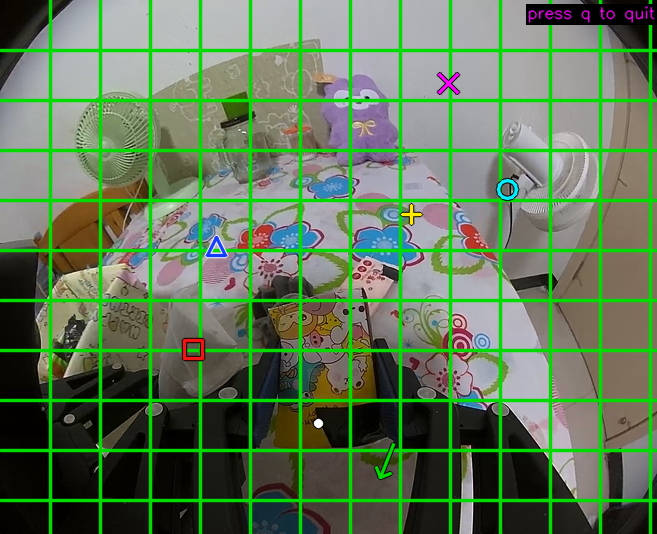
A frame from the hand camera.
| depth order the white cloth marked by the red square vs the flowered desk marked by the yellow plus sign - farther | The flowered desk |
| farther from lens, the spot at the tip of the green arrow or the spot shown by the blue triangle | The spot shown by the blue triangle |
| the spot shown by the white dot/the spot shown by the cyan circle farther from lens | The spot shown by the cyan circle |
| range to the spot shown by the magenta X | 41.4 centimetres |
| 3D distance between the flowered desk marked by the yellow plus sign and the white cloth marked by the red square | 29.4 centimetres |
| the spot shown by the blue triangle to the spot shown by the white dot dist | 30.6 centimetres |
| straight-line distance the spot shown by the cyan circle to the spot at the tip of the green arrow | 83.9 centimetres |
